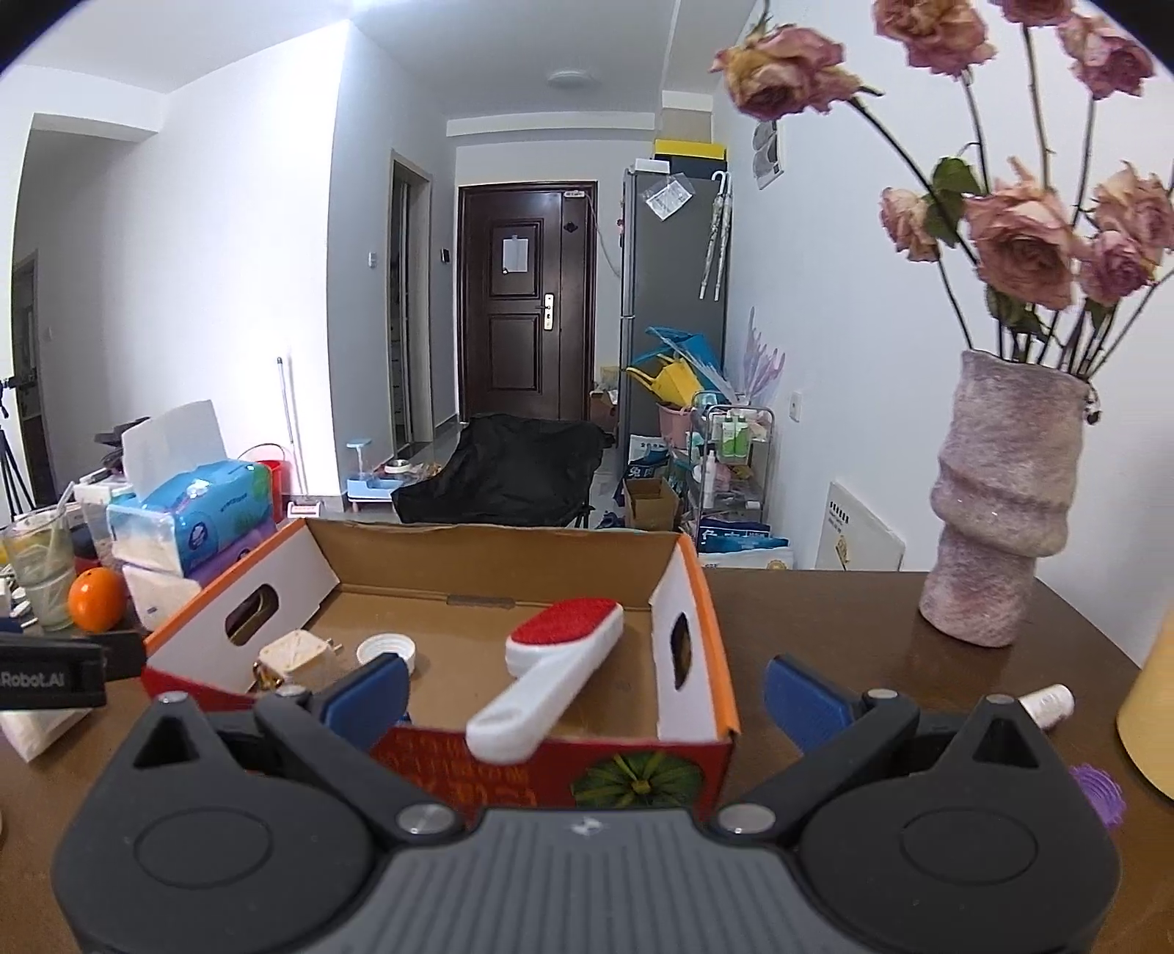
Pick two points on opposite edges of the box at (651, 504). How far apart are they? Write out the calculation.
Actual size ≈ 21.1 cm
Endpoints: (626, 504), (679, 504)
Size in pixels = 679 - 626 = 53 px
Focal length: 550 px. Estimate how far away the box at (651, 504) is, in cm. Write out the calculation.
Depth = focal length × actual size / size in pixels = 550 × 21.1 / 53 = 219.0 cm
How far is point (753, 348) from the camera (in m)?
2.096
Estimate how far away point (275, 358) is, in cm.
229.9
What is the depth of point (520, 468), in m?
1.621
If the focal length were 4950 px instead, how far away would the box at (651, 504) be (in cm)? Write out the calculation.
Depth = focal length × actual size / size in pixels = 4950 × 21.1 / 53 = 1970.7 cm
